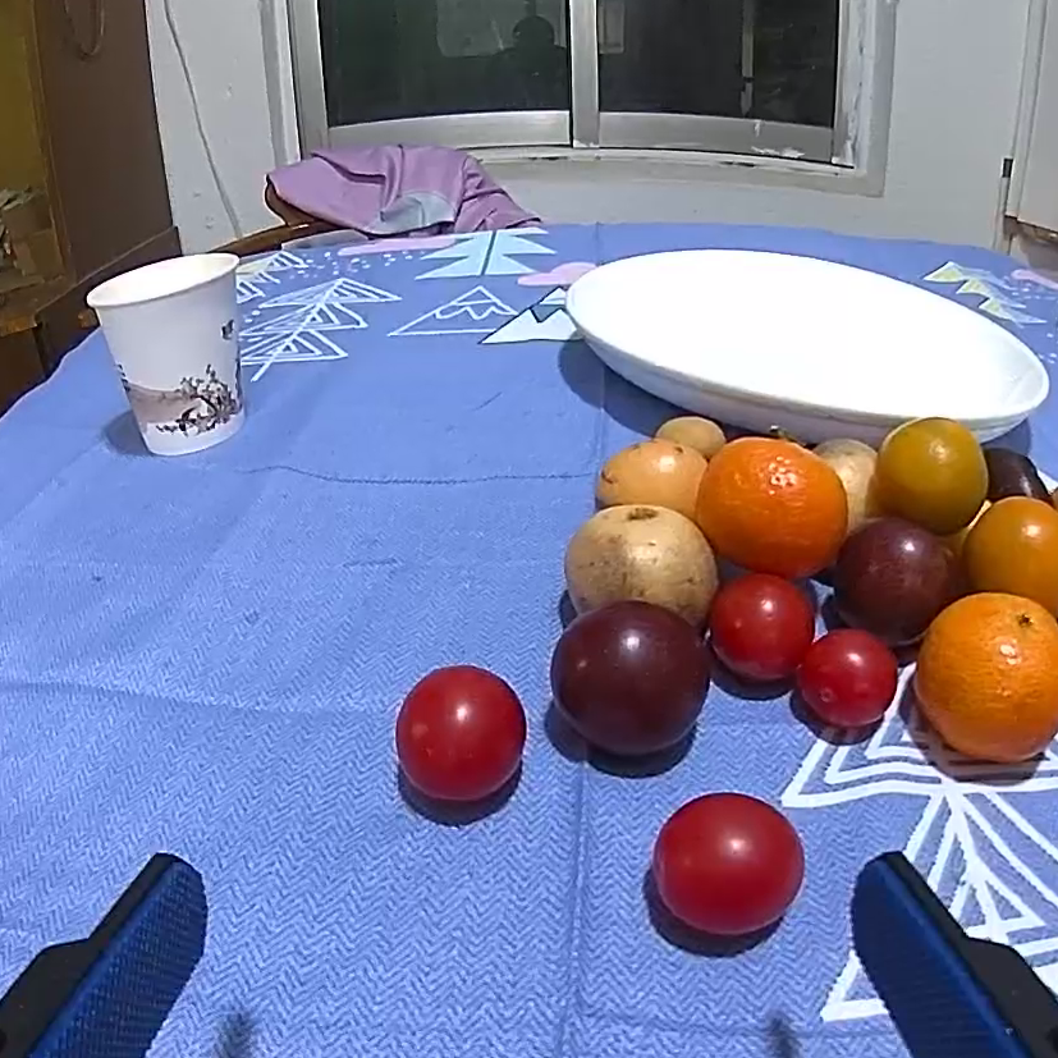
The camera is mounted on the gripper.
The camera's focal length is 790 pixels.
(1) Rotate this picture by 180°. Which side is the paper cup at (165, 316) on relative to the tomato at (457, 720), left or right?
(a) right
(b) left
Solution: a
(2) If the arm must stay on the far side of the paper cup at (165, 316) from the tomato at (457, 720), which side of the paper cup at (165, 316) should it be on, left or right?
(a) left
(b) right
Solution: a
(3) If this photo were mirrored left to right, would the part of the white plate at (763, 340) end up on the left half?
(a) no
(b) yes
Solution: b
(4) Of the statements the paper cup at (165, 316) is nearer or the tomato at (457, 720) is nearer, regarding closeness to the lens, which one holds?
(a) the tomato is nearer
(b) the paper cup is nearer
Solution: a
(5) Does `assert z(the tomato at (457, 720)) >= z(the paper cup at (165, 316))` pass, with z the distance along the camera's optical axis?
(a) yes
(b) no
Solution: b
